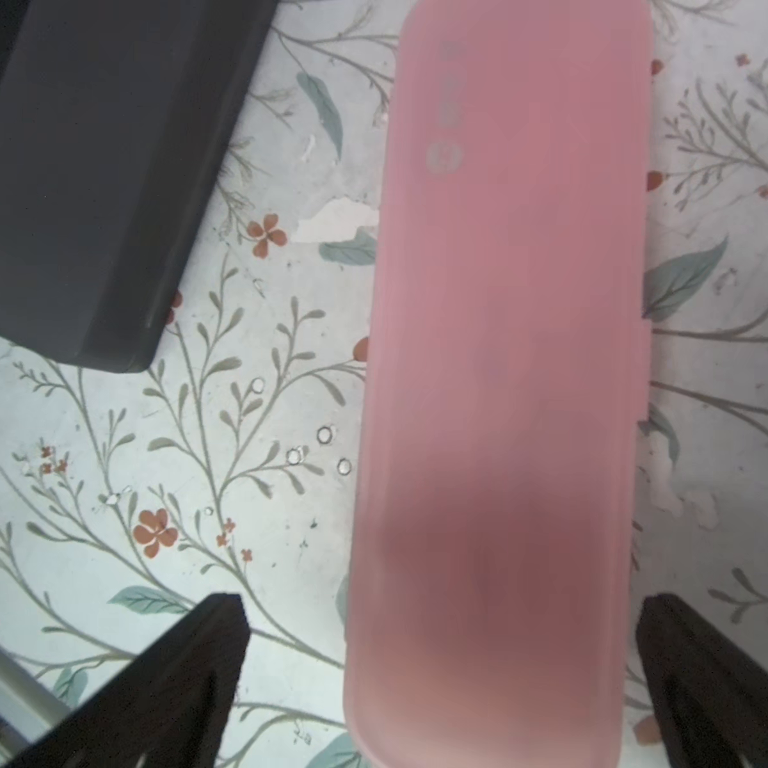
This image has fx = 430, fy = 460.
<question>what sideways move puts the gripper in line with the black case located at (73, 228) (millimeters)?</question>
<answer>Left by 120 mm</answer>
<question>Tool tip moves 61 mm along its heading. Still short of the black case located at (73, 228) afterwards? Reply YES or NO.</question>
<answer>YES</answer>
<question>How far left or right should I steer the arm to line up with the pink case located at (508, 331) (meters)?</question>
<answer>Right by 0.02 m</answer>
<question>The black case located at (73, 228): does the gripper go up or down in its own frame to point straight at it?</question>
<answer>Up</answer>
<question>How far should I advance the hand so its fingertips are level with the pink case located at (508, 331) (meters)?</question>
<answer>0.06 m</answer>
